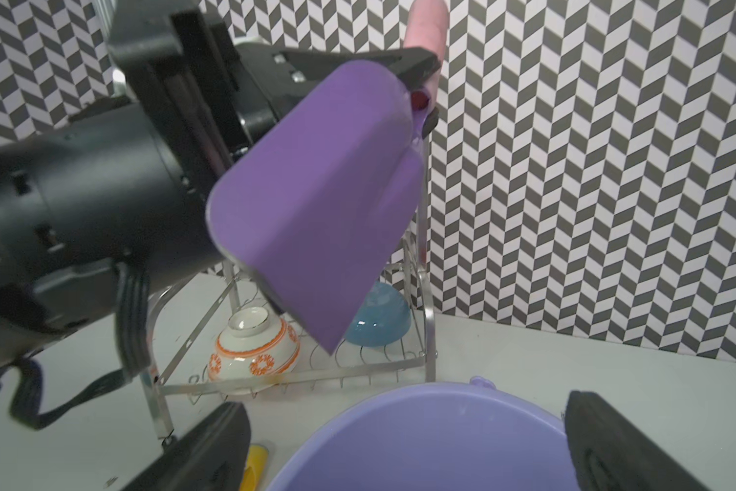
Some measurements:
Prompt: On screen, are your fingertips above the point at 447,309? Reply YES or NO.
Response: NO.

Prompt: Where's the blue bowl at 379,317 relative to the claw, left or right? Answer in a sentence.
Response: Relative to the end effector, the blue bowl at 379,317 falls on the left.

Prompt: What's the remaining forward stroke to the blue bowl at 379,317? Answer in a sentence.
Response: Measured along the approach axis, the fingertips are short of the blue bowl at 379,317 by 29.2 centimeters.

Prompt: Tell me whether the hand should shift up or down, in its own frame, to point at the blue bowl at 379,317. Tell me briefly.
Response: You'd move down.

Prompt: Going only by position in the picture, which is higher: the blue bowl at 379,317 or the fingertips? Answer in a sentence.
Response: The blue bowl at 379,317 is higher in the picture.

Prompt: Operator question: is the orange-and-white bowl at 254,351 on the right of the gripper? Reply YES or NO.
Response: NO

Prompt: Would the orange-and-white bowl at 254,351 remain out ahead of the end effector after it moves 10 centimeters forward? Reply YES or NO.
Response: YES

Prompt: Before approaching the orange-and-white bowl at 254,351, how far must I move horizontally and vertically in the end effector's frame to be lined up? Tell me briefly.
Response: Move 15.9 centimeters to the left and 21.2 centimeters down.

